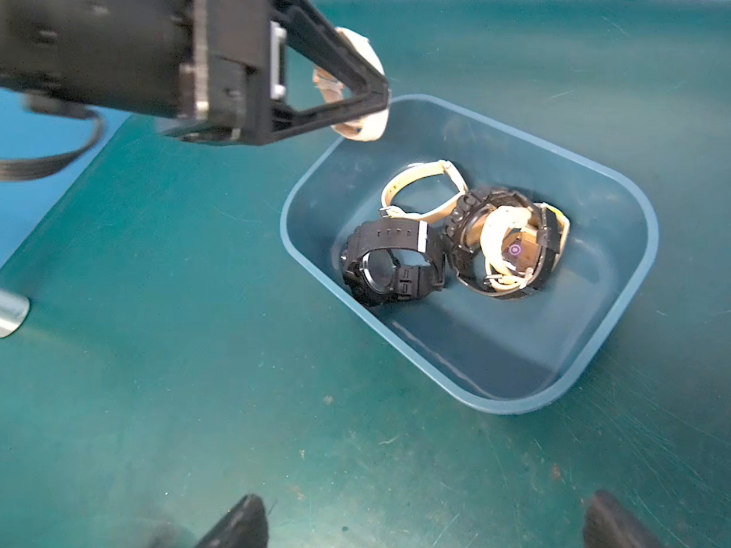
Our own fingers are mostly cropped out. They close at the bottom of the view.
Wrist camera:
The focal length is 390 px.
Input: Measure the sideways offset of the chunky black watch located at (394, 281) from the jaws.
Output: 0.021 meters to the left
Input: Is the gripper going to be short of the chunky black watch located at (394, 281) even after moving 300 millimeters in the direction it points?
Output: No
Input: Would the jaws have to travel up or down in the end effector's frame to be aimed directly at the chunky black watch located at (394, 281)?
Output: Down
